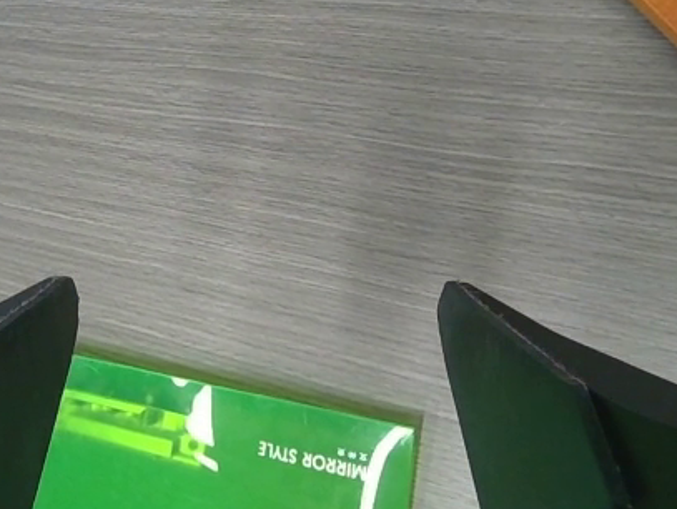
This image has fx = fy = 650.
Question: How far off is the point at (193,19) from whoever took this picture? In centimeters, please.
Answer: 33.7 cm.

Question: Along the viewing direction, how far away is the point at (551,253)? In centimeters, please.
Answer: 28.9 cm.

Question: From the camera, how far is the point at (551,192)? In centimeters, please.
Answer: 28.9 cm.

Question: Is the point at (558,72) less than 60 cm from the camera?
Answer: Yes.

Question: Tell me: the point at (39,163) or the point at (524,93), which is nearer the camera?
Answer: The point at (524,93).

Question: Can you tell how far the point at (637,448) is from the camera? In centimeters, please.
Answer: 7.6 cm.

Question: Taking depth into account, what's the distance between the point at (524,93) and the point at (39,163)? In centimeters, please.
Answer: 26.9 cm.

